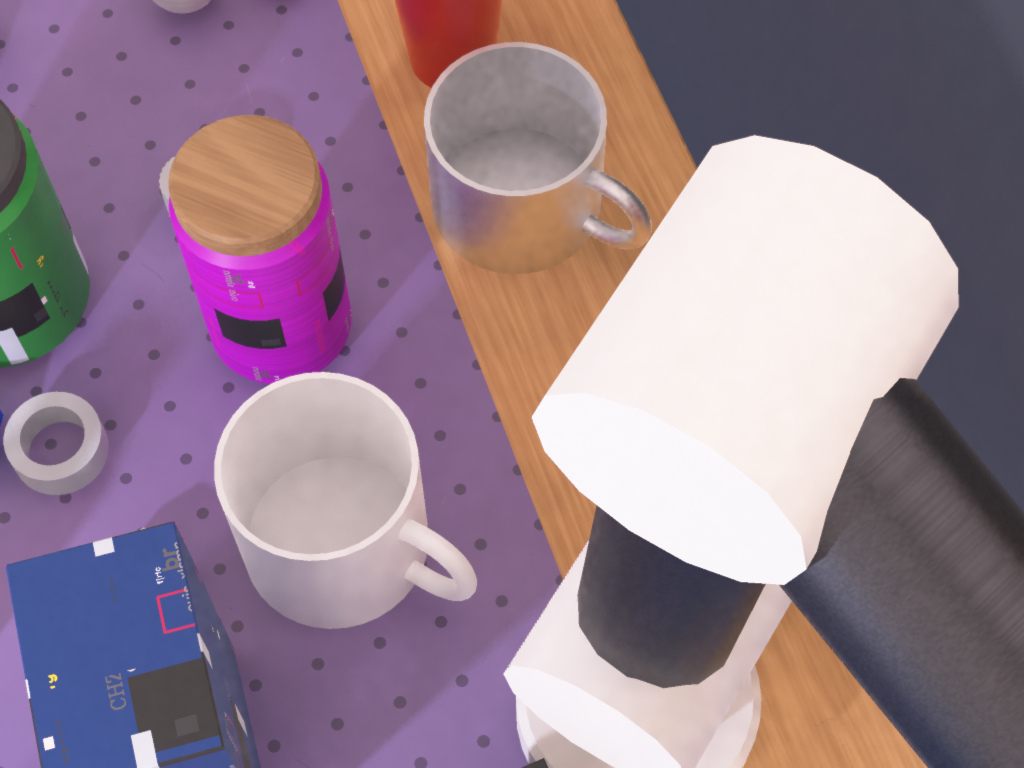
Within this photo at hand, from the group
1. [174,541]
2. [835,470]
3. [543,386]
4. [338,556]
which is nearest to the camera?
[835,470]

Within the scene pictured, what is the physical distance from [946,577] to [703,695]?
0.253 metres

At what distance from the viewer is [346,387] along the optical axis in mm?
856

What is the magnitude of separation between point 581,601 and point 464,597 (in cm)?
14.8

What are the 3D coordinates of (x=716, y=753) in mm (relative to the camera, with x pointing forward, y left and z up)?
(837, -92, -165)

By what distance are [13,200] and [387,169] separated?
0.225m

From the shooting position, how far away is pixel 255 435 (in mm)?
871

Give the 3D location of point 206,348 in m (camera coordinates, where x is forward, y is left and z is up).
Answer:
(0.964, 0.158, 0.018)

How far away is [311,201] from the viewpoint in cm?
83.4

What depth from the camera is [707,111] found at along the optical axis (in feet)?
5.476

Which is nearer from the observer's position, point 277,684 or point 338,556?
point 338,556

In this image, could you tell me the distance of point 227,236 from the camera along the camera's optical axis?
82.5 cm

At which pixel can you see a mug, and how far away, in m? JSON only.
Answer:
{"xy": [328, 497], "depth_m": 0.924}

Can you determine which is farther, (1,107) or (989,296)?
(989,296)

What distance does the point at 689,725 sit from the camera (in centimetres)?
72.8

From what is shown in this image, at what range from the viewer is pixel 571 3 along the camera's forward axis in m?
1.058

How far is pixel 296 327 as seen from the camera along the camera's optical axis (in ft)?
2.952
